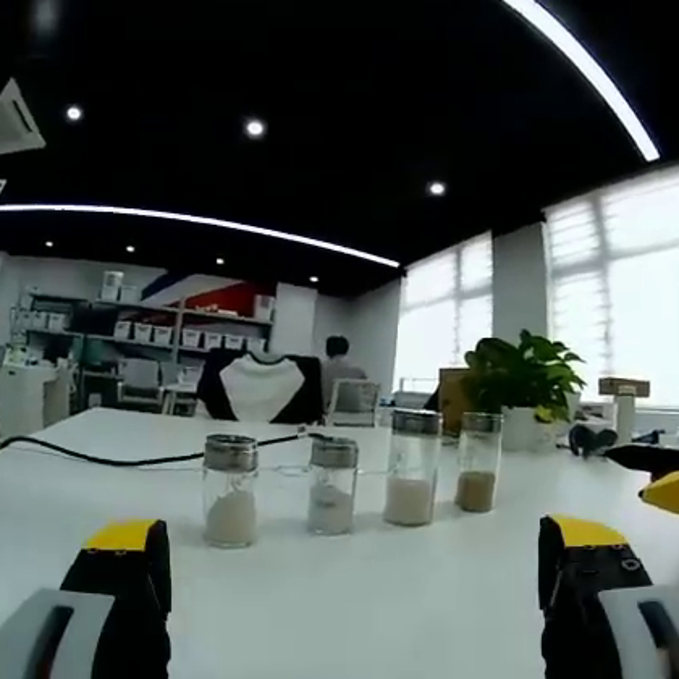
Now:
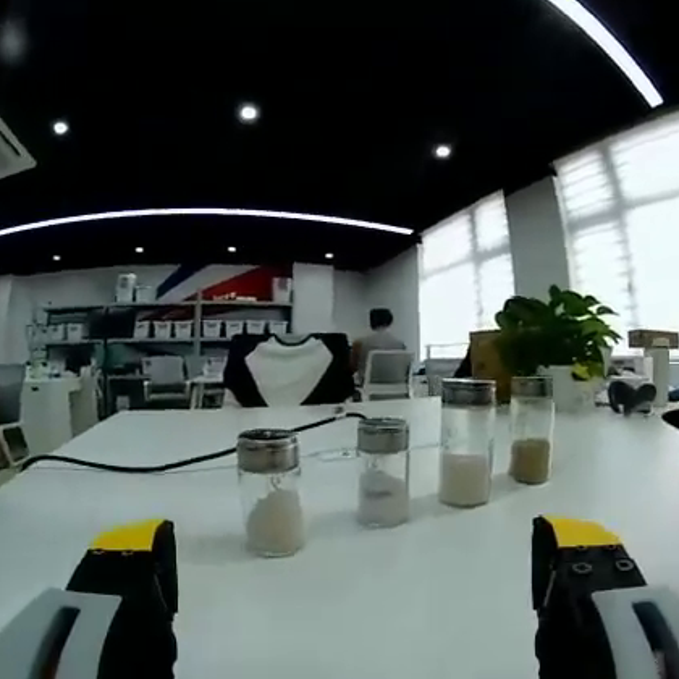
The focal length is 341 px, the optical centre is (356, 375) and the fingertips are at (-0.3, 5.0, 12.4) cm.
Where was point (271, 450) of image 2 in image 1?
[234, 452]
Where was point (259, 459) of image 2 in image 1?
[222, 459]
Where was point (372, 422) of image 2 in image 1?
[326, 440]
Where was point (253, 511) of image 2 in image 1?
[212, 507]
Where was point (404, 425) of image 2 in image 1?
[354, 446]
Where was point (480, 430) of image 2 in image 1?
[427, 458]
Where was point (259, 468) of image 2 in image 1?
[222, 466]
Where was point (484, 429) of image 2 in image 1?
[430, 457]
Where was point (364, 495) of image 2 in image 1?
[313, 505]
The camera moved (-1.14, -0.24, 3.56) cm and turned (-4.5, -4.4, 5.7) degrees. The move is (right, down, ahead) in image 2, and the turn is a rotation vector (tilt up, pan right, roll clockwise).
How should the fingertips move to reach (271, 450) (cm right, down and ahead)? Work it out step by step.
In image 1: (234, 452)
Lens distortion: too large to triangulate
Depth by eye ≈ 21.7 cm
Right of the camera ≈ -5.6 cm
Down from the camera ≈ 5.0 cm
From the fingertips = (right, down, depth) − fingertips = (-5.6, 5.0, 21.7) − (-0.3, 5.0, 12.4) = (-5.3, 0.0, 9.3) cm
Between the fingers? no
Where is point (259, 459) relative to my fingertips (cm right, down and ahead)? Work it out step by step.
In image 1: (222, 459)
Lens distortion: too large to triangulate
Depth by eye ≈ 21.6 cm
Right of the camera ≈ -6.5 cm
Down from the camera ≈ 5.6 cm
From the fingertips = (right, down, depth) − fingertips = (-6.5, 5.6, 21.6) − (-0.3, 5.0, 12.4) = (-6.2, 0.6, 9.2) cm
Between the fingers? no
